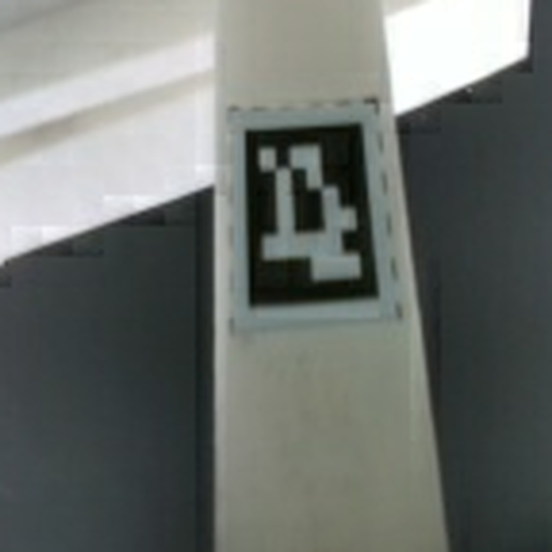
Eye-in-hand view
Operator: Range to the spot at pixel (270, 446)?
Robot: 3.3 inches
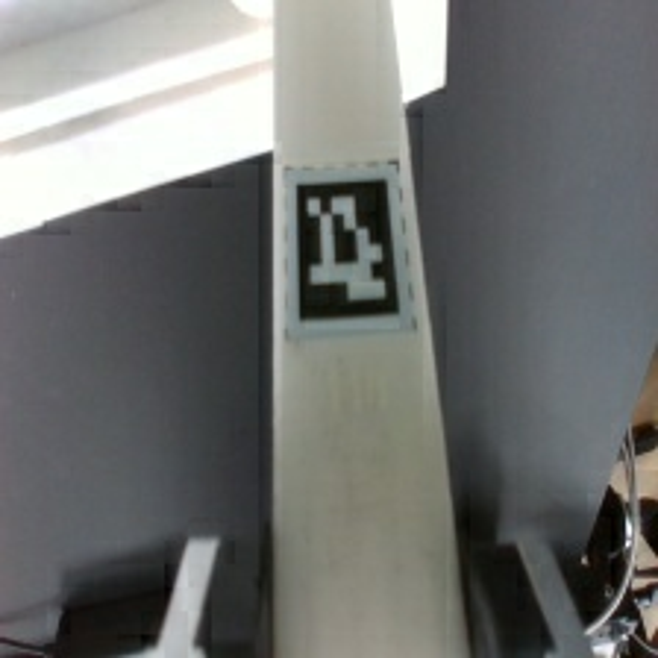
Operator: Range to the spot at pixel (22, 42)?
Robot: 7.6 inches
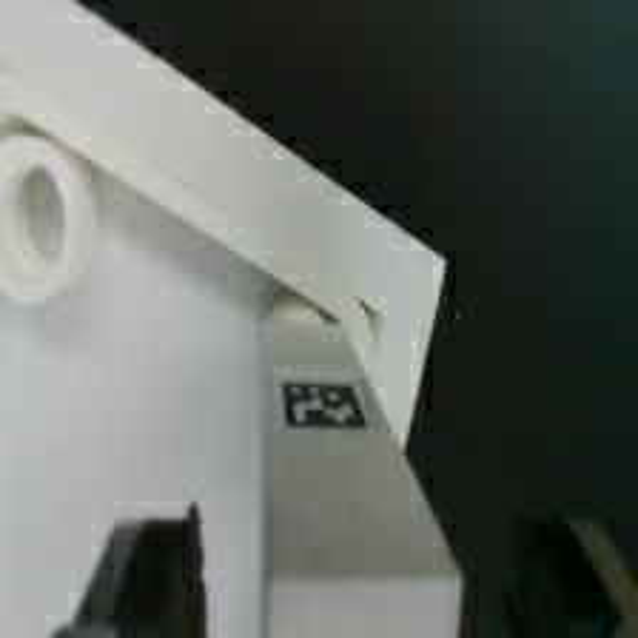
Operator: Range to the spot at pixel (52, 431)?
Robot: 7.5 inches
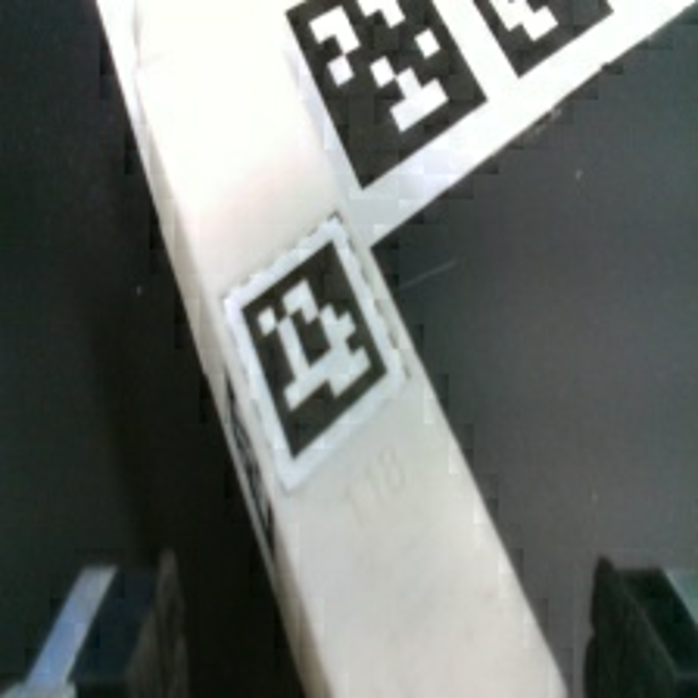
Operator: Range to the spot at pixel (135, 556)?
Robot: 4.1 inches
